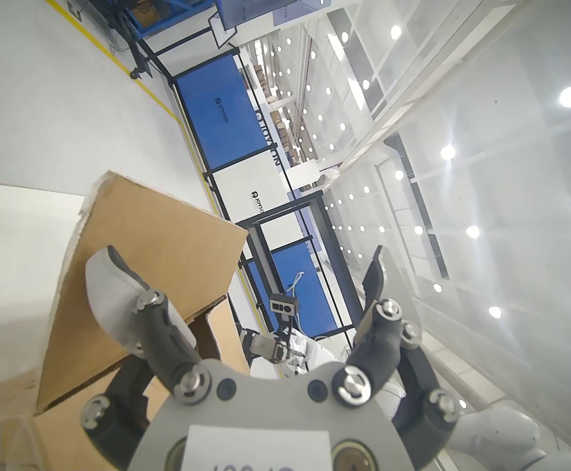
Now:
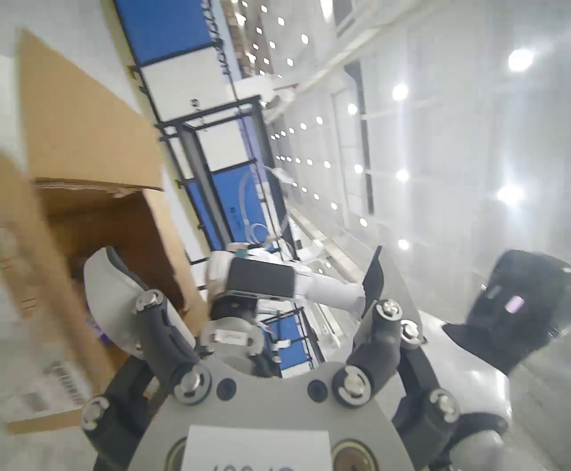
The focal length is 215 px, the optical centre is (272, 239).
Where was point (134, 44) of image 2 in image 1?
[205, 155]
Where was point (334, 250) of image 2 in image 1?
hidden
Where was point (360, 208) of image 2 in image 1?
[429, 272]
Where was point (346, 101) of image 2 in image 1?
[391, 169]
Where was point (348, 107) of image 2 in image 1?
[395, 174]
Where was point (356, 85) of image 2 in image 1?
[399, 154]
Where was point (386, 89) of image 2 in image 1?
[432, 152]
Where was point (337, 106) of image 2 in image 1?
[382, 175]
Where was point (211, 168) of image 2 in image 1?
[270, 248]
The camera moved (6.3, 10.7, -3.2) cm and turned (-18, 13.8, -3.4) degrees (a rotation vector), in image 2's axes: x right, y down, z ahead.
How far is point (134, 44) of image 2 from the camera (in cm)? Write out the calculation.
Same point in image 1: (205, 155)
Lens distortion: too large to triangulate
Estimated depth ≈ 228.7 cm
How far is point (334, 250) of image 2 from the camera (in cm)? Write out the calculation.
Same point in image 1: hidden, so can't triangulate
Estimated depth ≈ 641.7 cm
